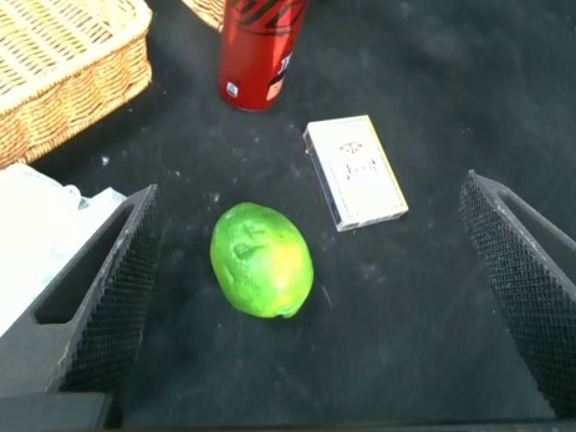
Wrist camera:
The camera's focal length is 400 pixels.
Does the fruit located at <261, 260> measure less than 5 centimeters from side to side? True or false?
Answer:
false
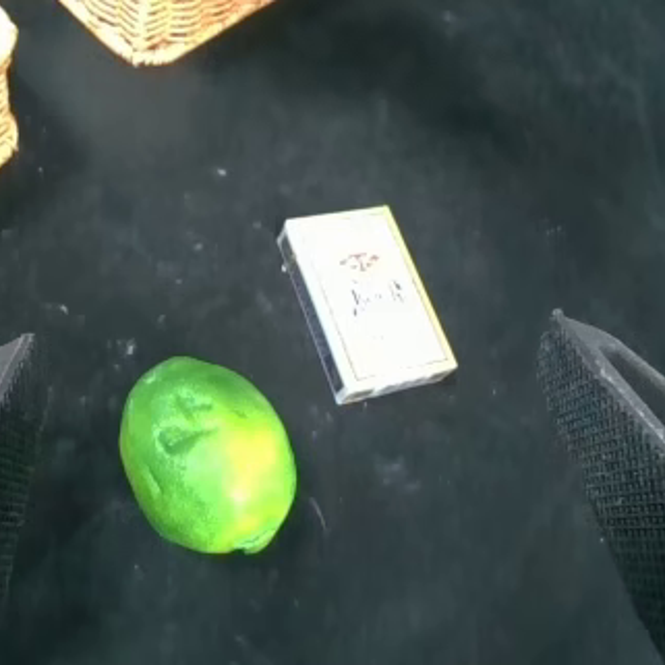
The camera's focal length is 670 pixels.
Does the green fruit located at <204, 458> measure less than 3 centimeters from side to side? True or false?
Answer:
false
